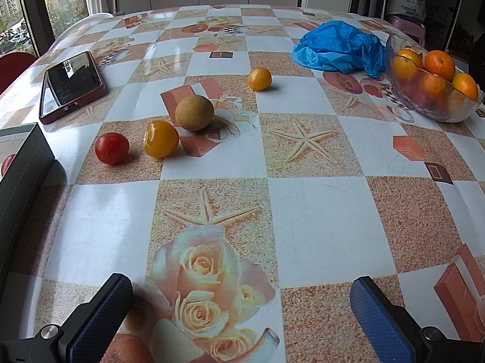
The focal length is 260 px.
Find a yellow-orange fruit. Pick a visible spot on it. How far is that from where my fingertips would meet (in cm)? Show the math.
Where the fingertips would meet: at (240, 270), depth ≈ 13.1 cm
Yellow-orange fruit: at (161, 139), depth ≈ 14.5 cm
Forward = object depth - fingertip depth = 14.5 - 13.1 = 1.4 cm
Right of the fingertips ≈ -4.7 cm
Down from the fingertips ≈ -7.2 cm
Distance = sqrt(forward^2 + right^2 + down^2) = sqrt(1.4^2 + (-4.7)^2 + (-7.2)^2) = 8.7 cm
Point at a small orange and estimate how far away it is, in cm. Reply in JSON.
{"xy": [260, 78], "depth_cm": 19.7}
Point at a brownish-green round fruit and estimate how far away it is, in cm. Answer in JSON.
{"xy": [194, 113], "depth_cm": 15.8}
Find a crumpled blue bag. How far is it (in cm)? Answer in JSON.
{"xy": [339, 47], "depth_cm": 22.7}
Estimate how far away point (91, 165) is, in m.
0.156
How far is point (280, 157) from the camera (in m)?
0.160
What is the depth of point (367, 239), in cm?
12.6
